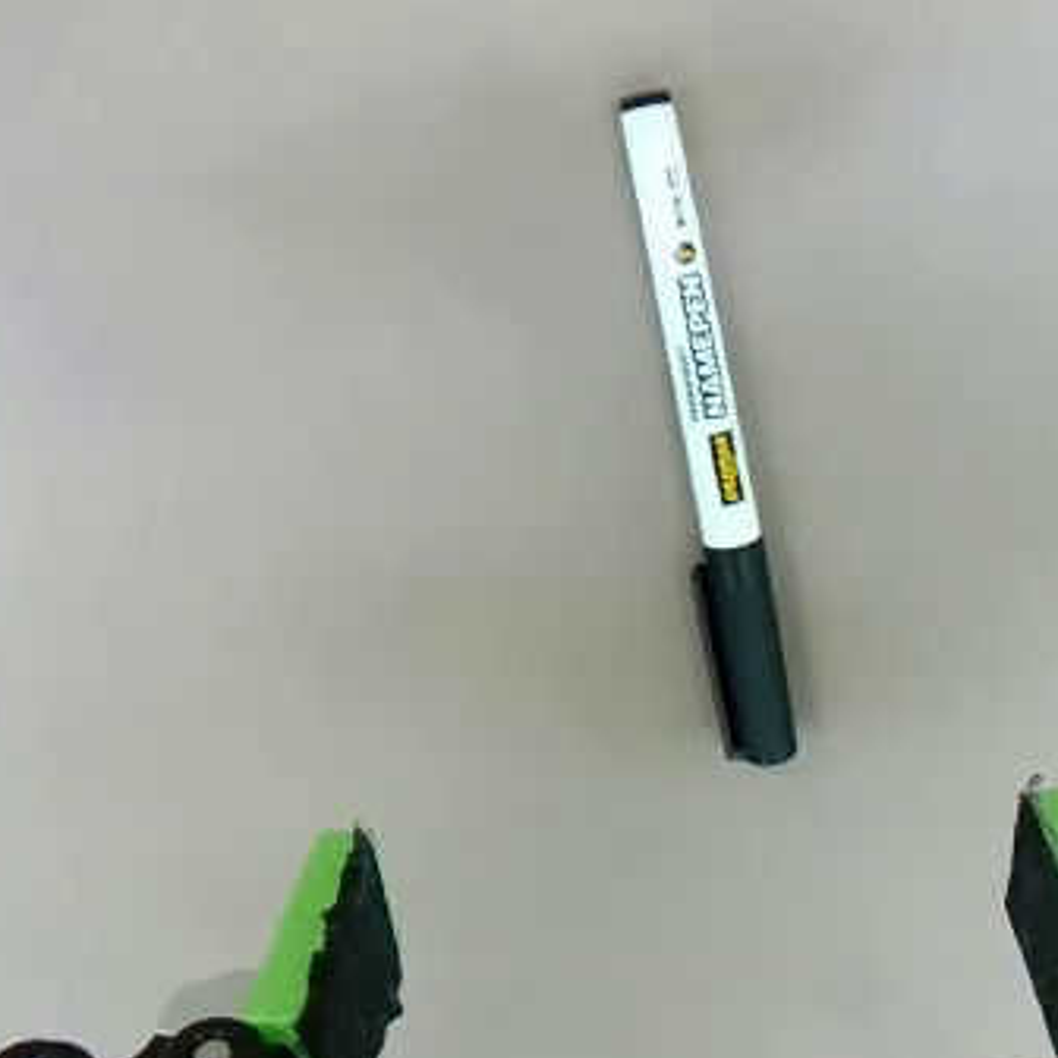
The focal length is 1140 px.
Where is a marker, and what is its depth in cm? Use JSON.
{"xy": [703, 410], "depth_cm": 21.8}
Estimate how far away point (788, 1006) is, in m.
0.268
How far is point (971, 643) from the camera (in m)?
0.234
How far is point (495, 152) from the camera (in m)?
0.209
